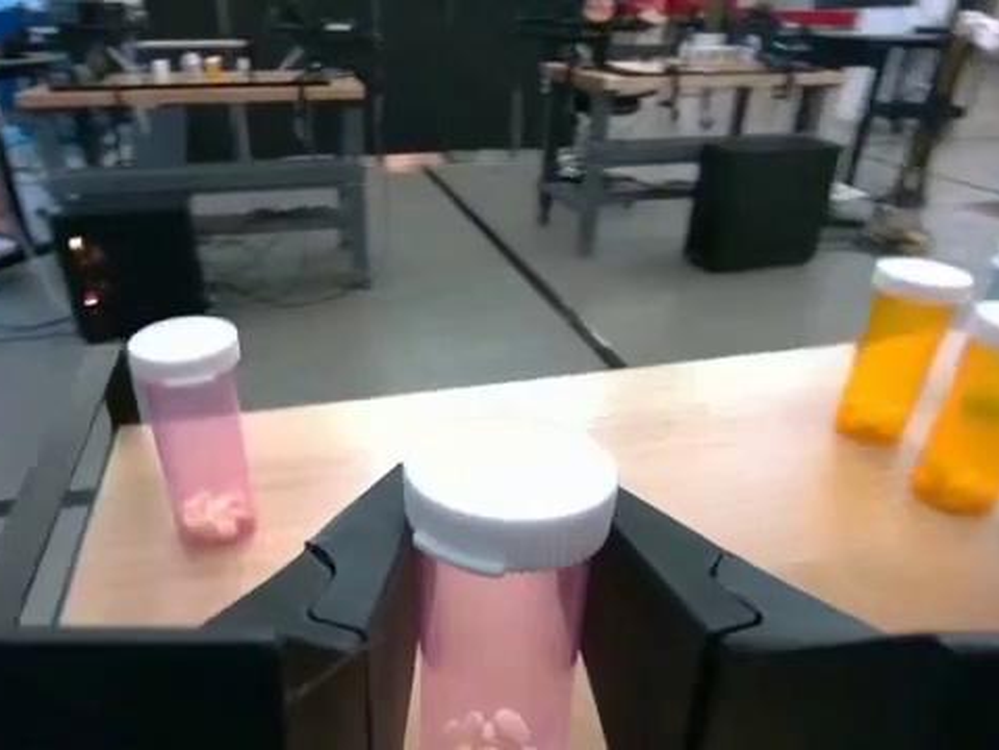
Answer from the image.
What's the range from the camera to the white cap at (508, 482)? approx. 8 centimetres
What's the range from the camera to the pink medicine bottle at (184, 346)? approx. 16 centimetres
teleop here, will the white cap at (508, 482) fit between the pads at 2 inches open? yes
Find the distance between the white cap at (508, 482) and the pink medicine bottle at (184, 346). approx. 10 centimetres
